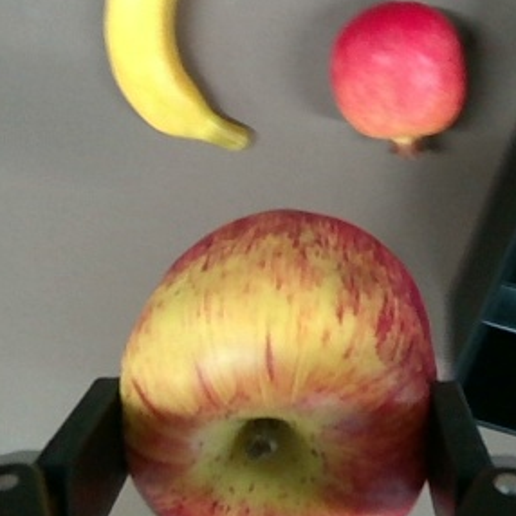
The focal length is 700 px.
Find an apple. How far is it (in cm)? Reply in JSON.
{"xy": [280, 372], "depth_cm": 12.7}
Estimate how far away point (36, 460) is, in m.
0.121
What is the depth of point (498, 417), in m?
0.393
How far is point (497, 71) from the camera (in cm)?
42.4
